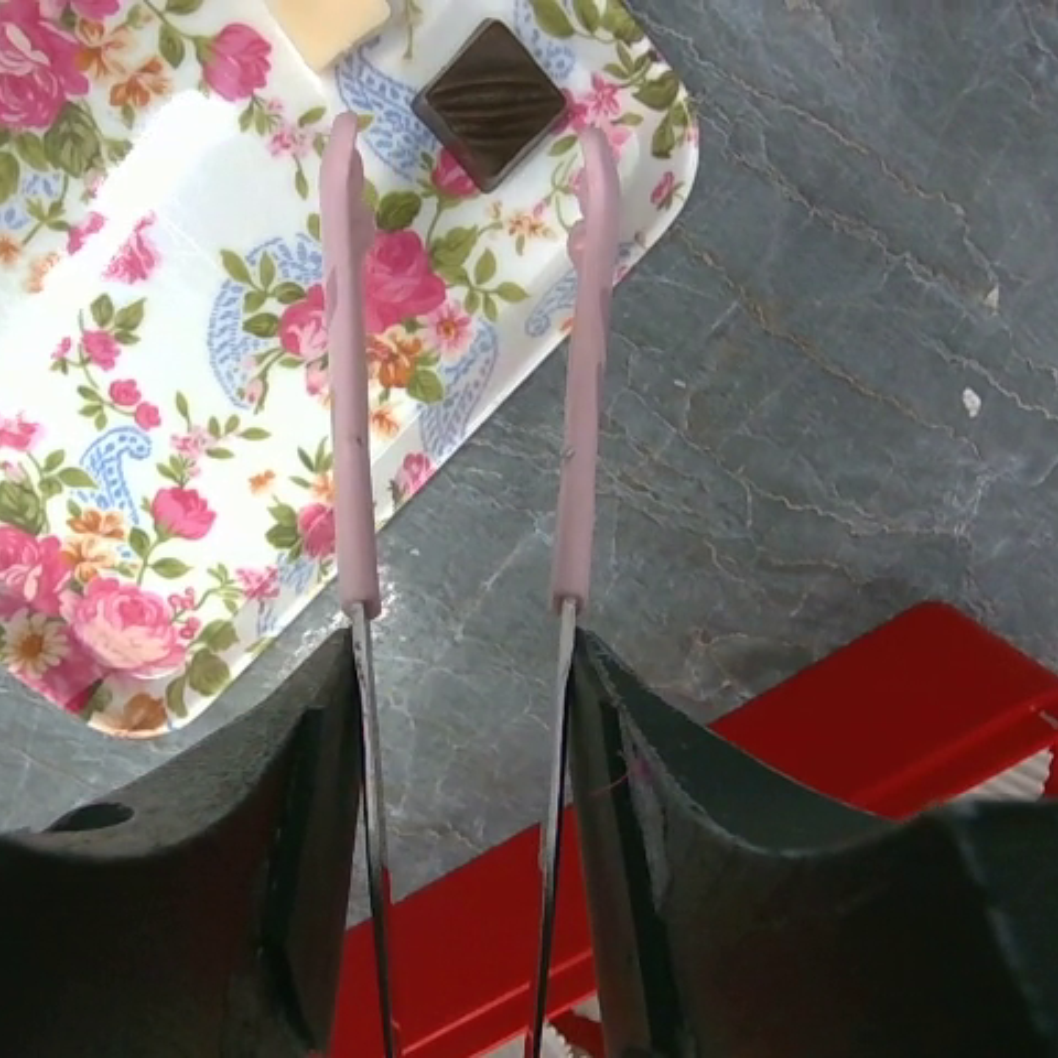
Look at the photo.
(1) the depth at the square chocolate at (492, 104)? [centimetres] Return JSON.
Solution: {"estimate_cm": 18.4}
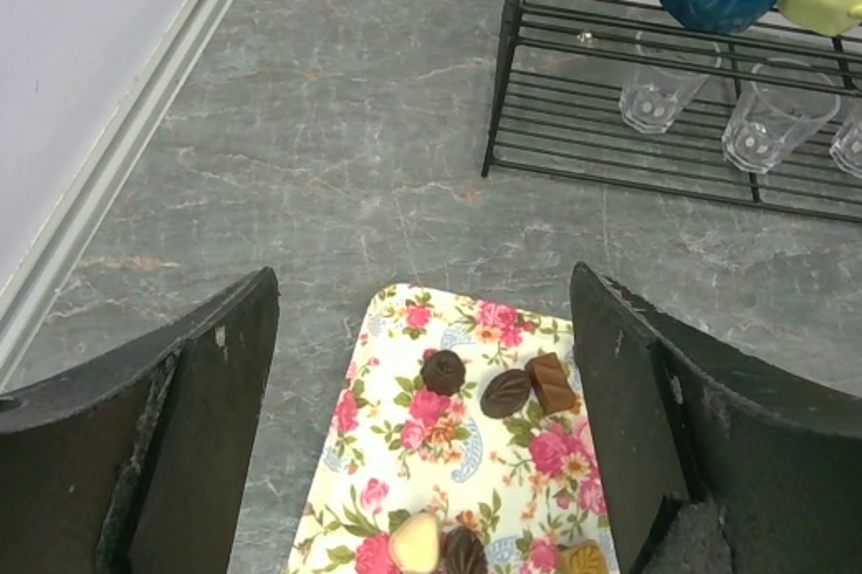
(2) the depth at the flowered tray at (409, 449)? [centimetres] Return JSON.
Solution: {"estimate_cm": 39.3}
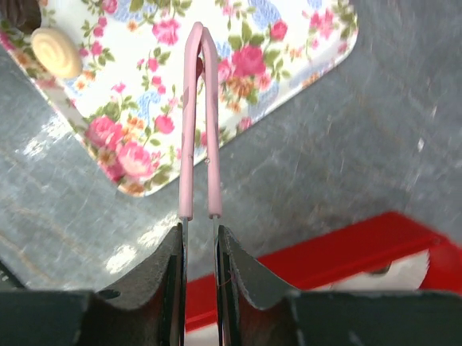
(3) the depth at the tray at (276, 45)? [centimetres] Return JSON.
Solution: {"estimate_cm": 23.0}
